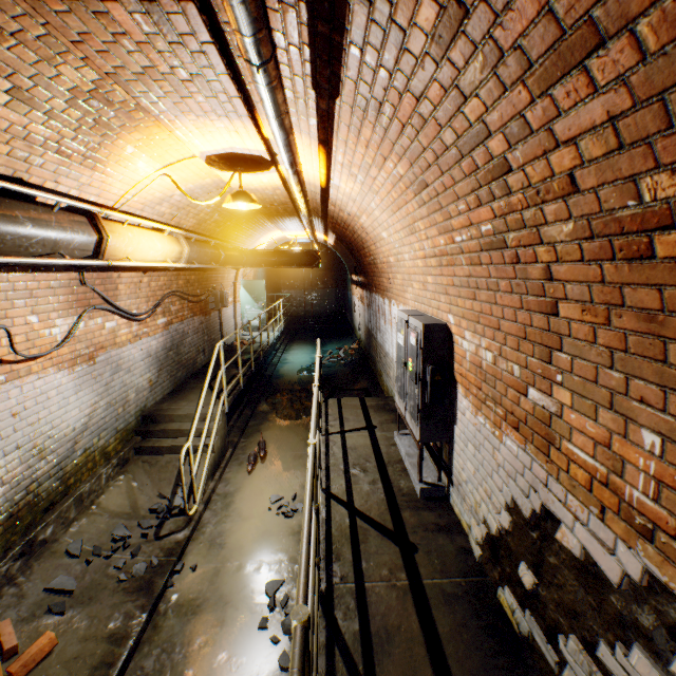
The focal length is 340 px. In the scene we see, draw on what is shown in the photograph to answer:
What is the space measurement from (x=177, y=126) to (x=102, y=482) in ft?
15.4

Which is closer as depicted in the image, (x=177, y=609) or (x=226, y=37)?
(x=226, y=37)

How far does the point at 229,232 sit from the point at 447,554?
8.15 meters

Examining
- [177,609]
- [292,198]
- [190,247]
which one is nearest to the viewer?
[177,609]

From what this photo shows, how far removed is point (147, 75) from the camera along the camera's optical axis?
2248 millimetres

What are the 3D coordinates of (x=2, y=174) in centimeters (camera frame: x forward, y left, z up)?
(274, 271, 132)

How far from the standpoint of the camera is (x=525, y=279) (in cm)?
187

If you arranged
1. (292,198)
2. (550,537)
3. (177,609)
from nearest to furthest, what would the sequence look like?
1. (550,537)
2. (177,609)
3. (292,198)

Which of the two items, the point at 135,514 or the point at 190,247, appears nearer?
the point at 135,514

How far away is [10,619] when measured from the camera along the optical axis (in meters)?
3.05

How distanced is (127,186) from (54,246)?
1.64 metres

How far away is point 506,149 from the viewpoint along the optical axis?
1491 millimetres

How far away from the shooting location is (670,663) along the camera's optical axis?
1.23 m

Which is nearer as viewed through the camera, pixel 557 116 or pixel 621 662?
pixel 557 116

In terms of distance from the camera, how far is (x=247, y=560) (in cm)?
412

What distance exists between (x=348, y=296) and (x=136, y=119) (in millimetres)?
15863

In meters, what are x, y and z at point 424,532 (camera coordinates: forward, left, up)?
(3.21, -0.82, -1.85)

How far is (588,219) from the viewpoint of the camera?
129 centimetres

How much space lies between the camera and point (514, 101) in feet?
4.21

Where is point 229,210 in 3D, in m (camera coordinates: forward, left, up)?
(7.01, 2.24, 2.64)

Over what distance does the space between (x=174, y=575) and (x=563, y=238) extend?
496 centimetres

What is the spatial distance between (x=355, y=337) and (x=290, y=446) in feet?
25.2

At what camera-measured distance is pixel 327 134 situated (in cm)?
299
